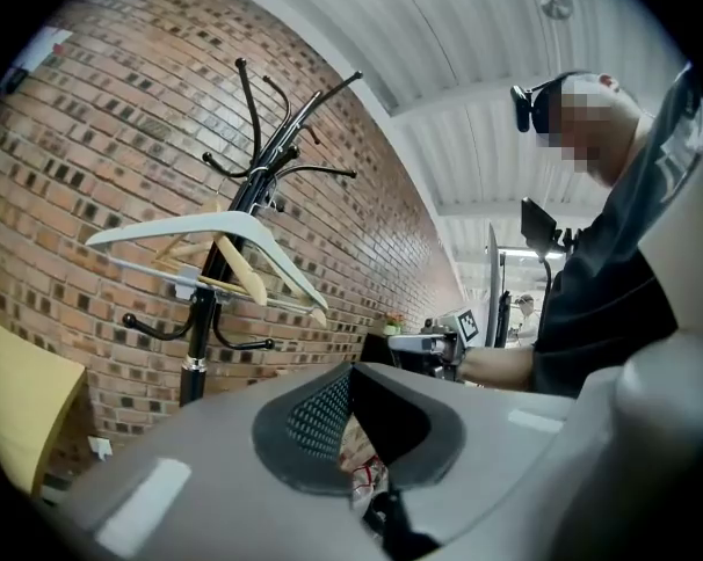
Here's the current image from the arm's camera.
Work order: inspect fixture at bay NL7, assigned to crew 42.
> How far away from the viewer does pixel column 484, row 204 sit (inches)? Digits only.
77.5
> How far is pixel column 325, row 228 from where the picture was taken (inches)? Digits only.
31.9
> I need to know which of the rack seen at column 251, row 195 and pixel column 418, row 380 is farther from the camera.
rack seen at column 251, row 195
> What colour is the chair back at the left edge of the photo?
Yellow
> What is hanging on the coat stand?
Clothes hangers
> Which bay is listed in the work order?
The work order lists bay NL7.
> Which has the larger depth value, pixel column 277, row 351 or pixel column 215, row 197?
pixel column 277, row 351
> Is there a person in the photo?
Yes, on the right
